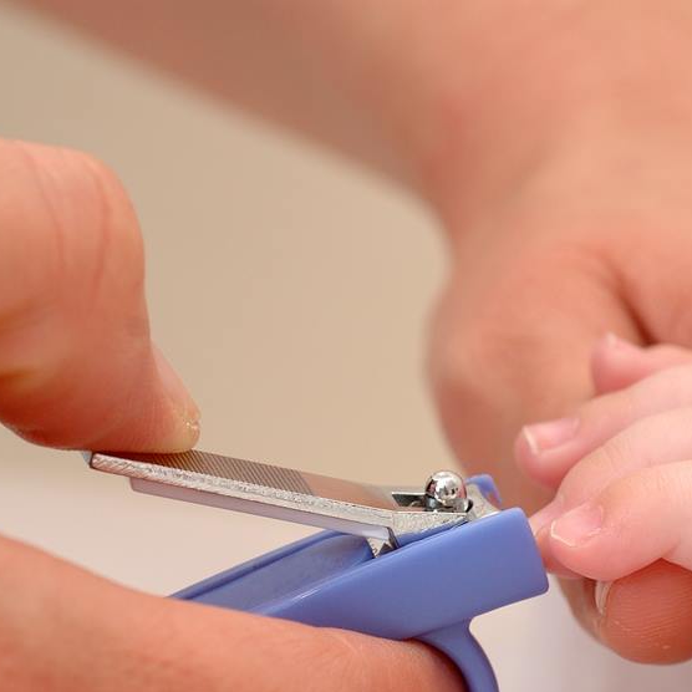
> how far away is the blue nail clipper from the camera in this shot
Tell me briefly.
The camera is 18.5 centimeters from the blue nail clipper.
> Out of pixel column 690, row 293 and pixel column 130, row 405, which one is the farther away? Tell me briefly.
Pixel column 690, row 293 is farther.
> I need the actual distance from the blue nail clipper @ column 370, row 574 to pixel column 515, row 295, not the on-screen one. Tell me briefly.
~7.7 centimeters
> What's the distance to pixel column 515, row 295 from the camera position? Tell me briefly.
Estimated at 25.4 centimeters.
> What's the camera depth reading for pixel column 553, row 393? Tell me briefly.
That's 23.9 centimeters.
